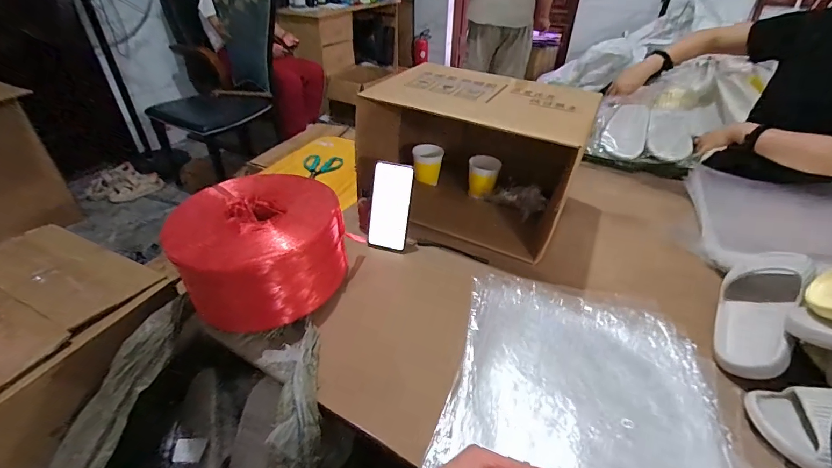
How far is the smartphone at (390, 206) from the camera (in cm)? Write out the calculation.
Opposite edges: (395, 163), (385, 249)
True span parallel to the image plane ≈ 15.5 cm
Apparent span = √((395 − 385)² + (249 − 163)²) = 87 px
Focal length ≈ 390 px
Depth = focal length × true span / apparent span = 390 × 15.5 / 87 = 69.5 cm
